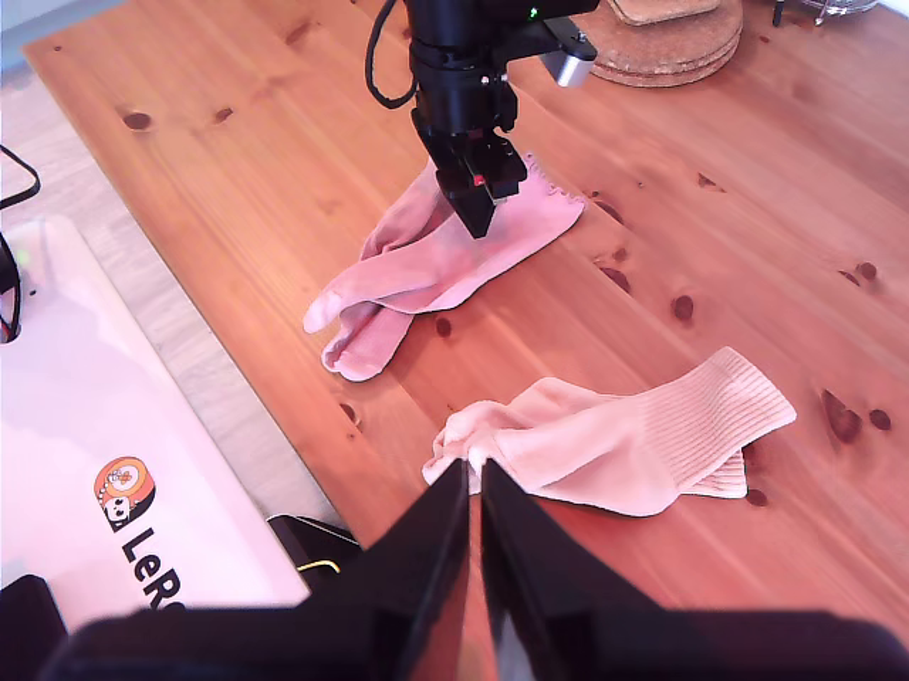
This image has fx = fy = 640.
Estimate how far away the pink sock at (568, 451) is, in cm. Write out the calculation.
Physical size ~ 23.6 cm
Edge pixels: (425, 476), (795, 413)
Apparent size = sqrt((795 - 425)**2 + (476 - 413)**2) = 375 px
Depth = focal length * physical size / apparent size = 640 * 23.6 / 375 = 40.3 cm
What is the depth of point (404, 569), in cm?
8.7
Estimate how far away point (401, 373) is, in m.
0.474
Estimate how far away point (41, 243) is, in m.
0.537
